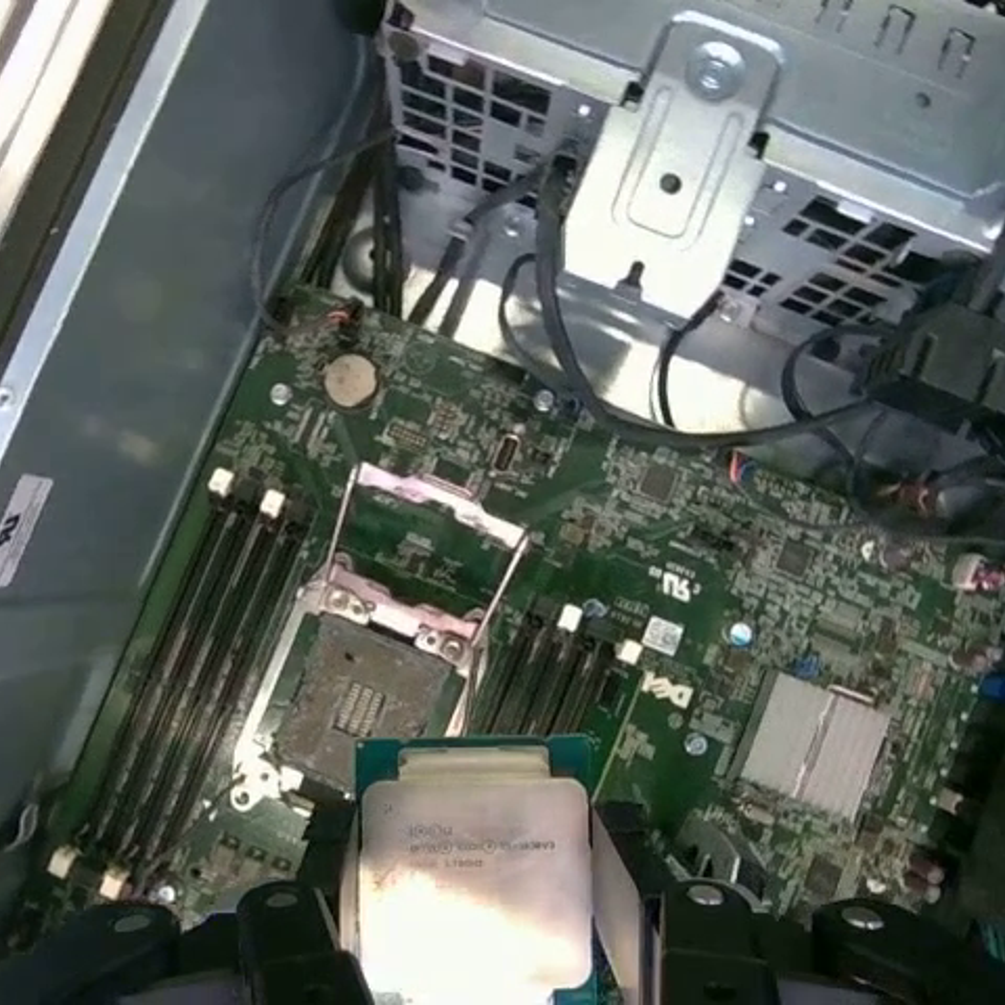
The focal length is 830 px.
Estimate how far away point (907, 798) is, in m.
0.305
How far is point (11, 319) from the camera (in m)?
0.171
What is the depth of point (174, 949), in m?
0.104
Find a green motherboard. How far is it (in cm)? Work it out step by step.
Position in the image: (763, 675)
Opposite edges: (154, 587), (925, 899)
Apparent size = √((925 − 154)² + (899 − 587)²) = 832 px
Real size ≈ 30.7 cm
Distance = focal length × real size ÷ apparent size = 830 × 30.7 ÷ 832 = 30.6 cm
